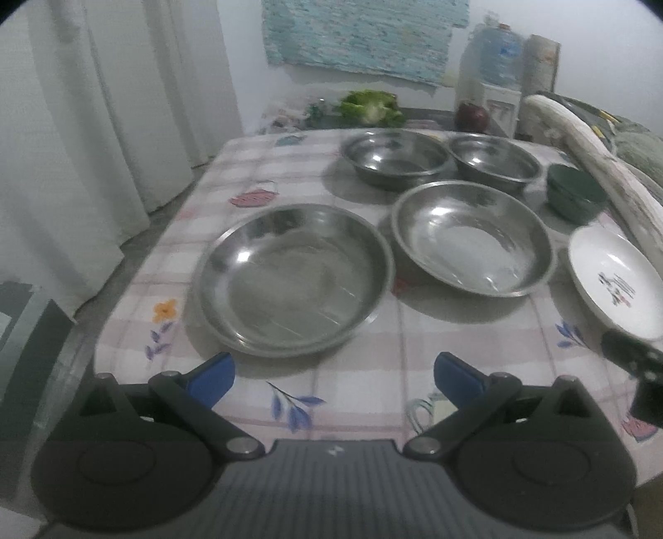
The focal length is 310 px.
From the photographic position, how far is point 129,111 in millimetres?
1009

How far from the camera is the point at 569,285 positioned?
29.2 centimetres

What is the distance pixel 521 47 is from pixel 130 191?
2.376 m

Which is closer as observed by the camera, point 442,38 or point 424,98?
point 442,38

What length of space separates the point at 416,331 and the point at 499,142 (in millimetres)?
405

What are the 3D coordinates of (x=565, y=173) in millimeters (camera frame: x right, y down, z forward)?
(385, -179, 385)

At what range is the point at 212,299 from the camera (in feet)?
0.964

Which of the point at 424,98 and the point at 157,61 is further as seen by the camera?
the point at 424,98

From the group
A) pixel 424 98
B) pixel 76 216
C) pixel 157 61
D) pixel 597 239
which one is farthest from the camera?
pixel 424 98

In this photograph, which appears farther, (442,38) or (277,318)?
(442,38)

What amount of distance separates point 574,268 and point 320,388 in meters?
0.298

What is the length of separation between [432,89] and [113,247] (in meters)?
2.166

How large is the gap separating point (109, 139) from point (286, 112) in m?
1.209

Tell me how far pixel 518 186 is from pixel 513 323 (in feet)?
0.798

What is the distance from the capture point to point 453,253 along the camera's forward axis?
13.35 inches

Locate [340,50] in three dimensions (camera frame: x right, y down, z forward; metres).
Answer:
(0.041, -1.558, 1.664)

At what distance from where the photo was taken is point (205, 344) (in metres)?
0.276

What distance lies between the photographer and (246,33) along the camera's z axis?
1414mm

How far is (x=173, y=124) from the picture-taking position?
1348 mm

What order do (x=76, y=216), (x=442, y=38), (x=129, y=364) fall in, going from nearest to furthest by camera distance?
(x=129, y=364) < (x=76, y=216) < (x=442, y=38)

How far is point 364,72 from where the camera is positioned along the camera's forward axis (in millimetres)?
1766

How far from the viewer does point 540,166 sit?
0.395 meters

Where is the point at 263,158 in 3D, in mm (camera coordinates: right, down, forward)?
(-134, -232, 542)
